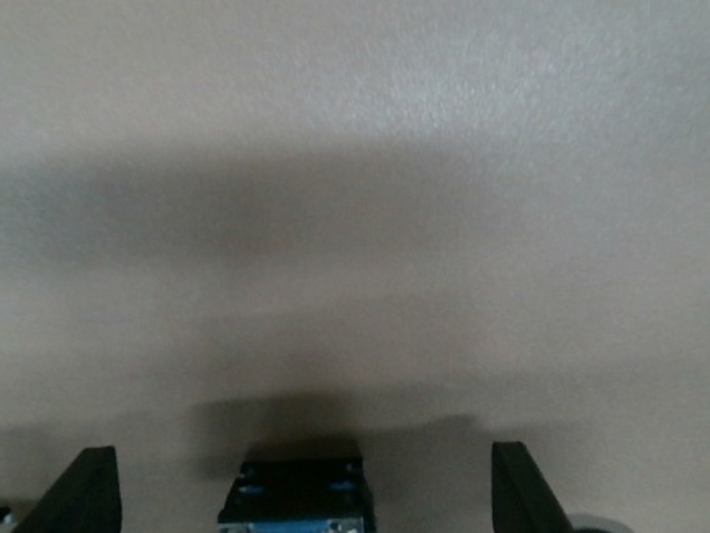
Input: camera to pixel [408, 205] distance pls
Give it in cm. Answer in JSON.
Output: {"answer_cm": 16.3}
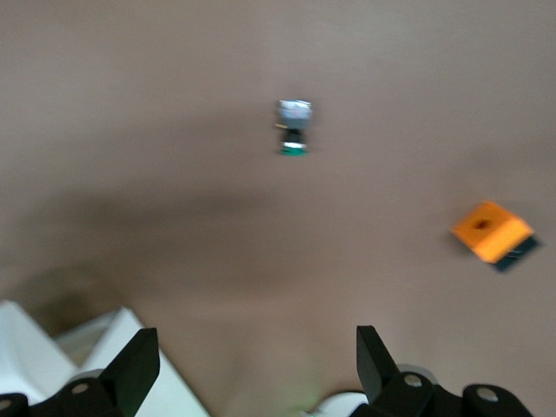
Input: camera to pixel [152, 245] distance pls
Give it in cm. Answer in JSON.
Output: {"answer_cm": 58.4}
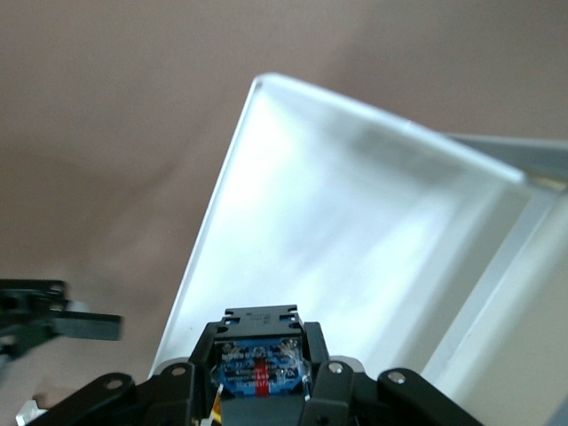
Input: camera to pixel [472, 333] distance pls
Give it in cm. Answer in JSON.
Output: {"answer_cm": 30.0}
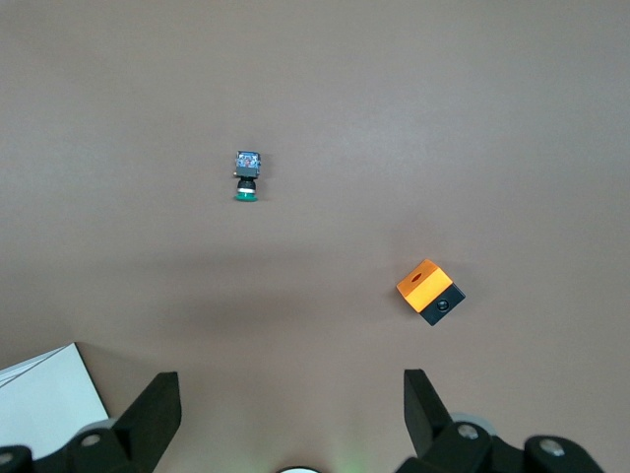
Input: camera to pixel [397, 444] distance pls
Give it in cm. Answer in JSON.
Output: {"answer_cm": 71.4}
